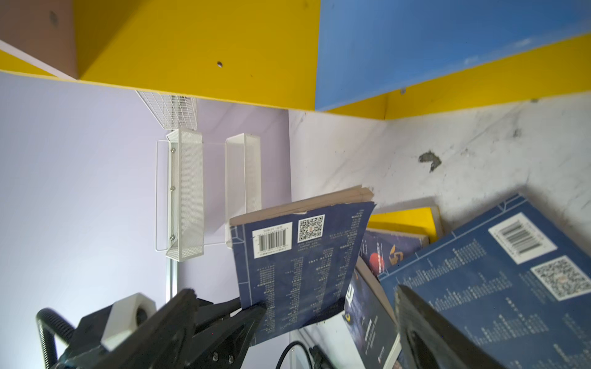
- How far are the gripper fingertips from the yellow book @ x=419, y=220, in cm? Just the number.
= 25.8
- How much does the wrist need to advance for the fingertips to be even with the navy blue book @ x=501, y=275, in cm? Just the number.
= 7.5
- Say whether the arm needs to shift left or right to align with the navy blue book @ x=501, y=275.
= right
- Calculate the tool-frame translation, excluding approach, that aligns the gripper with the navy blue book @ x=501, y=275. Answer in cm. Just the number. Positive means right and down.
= (20.4, 8.0)
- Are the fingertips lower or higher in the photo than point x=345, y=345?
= higher
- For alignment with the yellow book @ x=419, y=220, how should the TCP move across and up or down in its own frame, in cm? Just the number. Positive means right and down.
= (17.8, 8.7)
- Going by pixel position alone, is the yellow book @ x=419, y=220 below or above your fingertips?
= above
